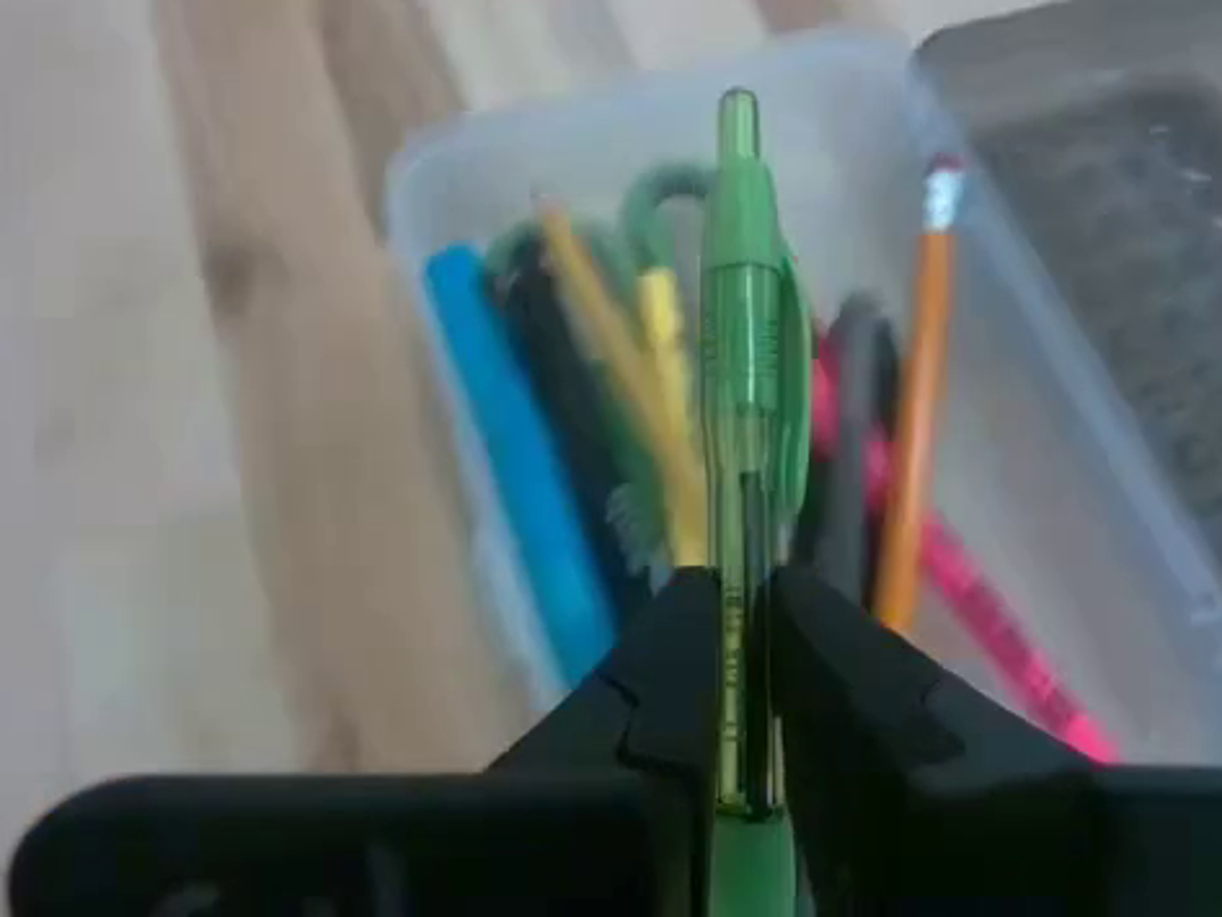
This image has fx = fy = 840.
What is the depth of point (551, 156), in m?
0.211
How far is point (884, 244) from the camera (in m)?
0.231
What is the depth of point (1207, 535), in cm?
20.9
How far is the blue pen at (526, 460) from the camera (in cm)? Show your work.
True size ≈ 1.4 cm
Edges: (494, 472), (557, 450)
Size in the image = sqrt((557 - 494)^2 + (472 - 450)^2) = 67 px
Distance = focal length * true size / size in the image = 840 * 1.4 / 67 = 17.6 cm
